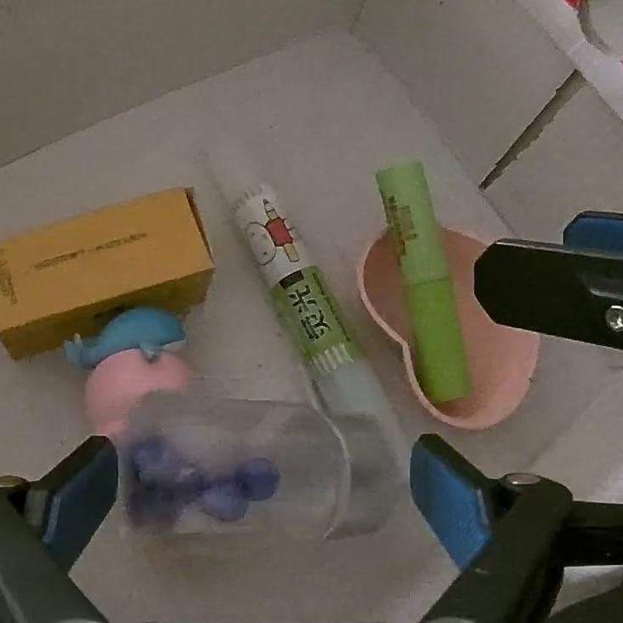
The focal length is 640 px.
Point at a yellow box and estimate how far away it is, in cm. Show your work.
Position in the image: (60, 279)
Edges: (79, 216), (109, 318)
Span in the image = √((109 − 79)² + (318 − 216)²) = 106 px
Actual span ≈ 3.2 cm
Distance = focal length × actual span ÷ span in the image = 640 × 3.2 ÷ 106 = 19.3 cm
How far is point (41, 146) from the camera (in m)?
0.225
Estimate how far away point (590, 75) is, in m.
0.179
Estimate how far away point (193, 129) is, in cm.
24.1
